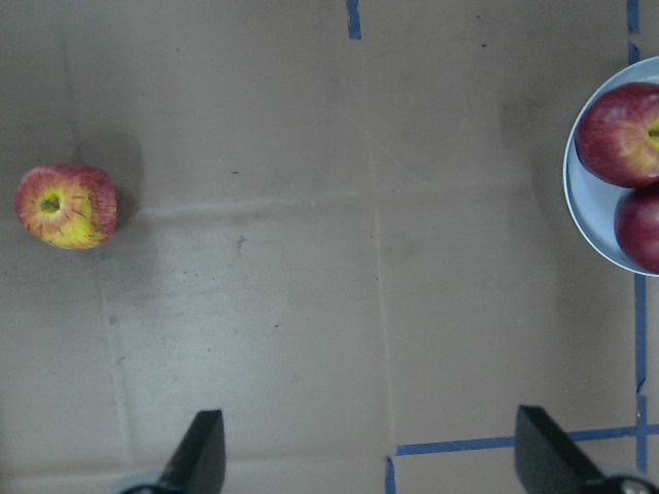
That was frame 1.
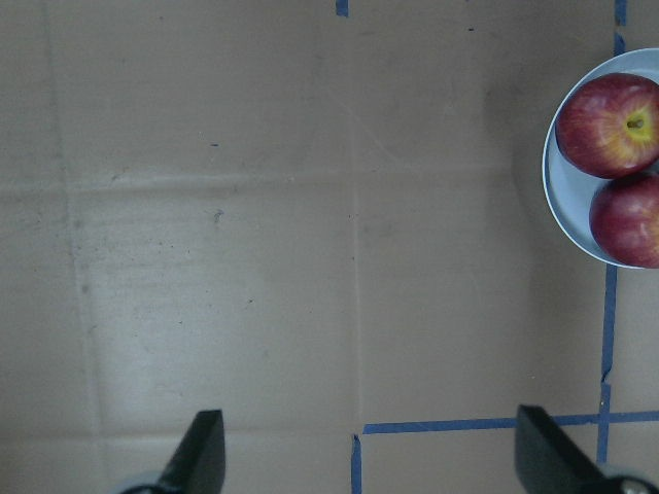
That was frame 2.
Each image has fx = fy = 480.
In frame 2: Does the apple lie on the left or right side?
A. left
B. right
B. right
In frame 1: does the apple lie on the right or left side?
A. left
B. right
A. left
